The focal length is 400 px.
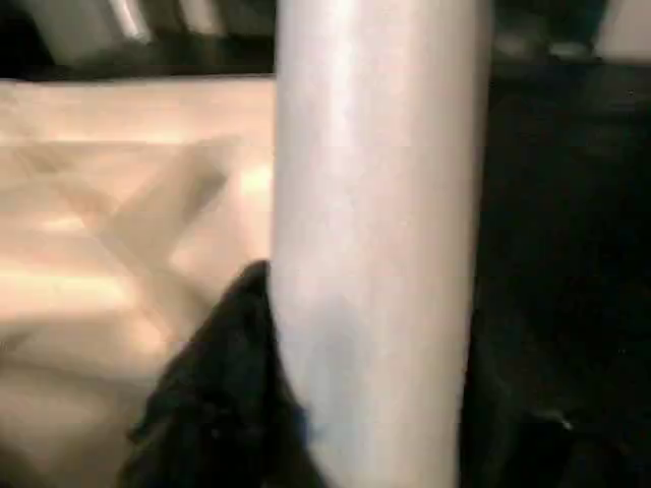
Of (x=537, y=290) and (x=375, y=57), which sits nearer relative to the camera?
(x=375, y=57)

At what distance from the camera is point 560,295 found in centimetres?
18.9

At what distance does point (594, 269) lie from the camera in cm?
19.9

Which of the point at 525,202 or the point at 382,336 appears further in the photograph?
the point at 525,202

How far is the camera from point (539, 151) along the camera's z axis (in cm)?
29.4

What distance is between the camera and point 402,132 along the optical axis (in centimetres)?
7.2

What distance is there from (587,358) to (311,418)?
0.446 feet

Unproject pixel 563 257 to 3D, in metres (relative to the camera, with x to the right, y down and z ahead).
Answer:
(0.124, 0.006, 0.209)

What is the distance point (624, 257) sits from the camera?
0.669 ft

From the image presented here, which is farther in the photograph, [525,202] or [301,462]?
[525,202]

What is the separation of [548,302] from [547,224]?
0.064 m

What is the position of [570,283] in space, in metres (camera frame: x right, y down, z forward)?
(0.119, 0.018, 0.194)

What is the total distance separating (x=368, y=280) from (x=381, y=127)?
2.7 cm

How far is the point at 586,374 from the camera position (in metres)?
0.155

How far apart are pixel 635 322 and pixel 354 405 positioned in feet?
0.524

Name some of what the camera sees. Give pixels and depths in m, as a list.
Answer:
- upright leg (371, 255): 0.073 m

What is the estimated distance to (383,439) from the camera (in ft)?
0.254

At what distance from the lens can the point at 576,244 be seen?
21.5 centimetres
